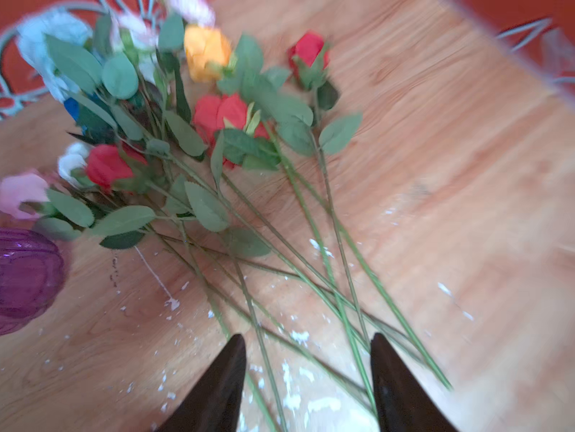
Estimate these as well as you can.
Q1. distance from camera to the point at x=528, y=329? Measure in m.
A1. 0.234 meters.

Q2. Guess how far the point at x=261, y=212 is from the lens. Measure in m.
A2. 0.300 meters.

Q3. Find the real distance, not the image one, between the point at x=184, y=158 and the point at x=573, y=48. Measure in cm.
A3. 56.9 centimeters.

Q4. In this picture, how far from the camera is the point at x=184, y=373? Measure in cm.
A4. 26.6 centimeters.

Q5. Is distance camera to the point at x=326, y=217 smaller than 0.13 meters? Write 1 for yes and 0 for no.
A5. 0

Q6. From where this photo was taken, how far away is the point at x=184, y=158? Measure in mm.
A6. 328 millimeters.

